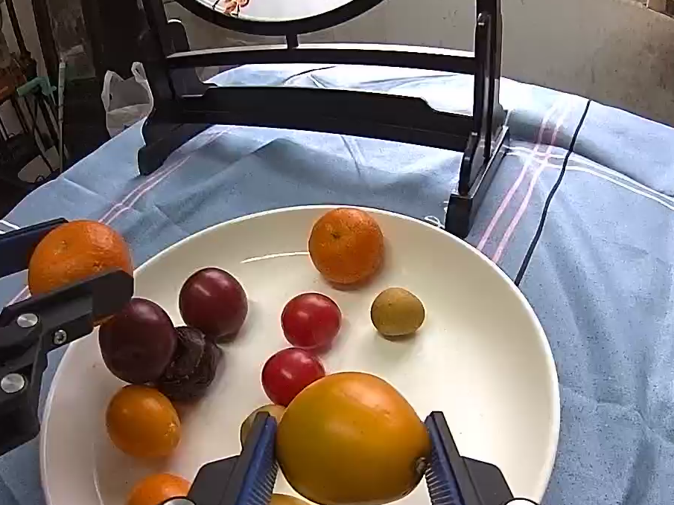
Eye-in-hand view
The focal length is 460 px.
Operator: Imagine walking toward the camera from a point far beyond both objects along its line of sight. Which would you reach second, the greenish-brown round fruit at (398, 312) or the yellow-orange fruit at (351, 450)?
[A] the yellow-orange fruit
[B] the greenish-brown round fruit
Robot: [A] the yellow-orange fruit
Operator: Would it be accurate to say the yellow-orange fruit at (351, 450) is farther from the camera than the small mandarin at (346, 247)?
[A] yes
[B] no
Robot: [B] no
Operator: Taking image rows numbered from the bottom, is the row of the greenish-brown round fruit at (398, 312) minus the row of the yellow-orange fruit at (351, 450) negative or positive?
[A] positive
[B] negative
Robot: [A] positive
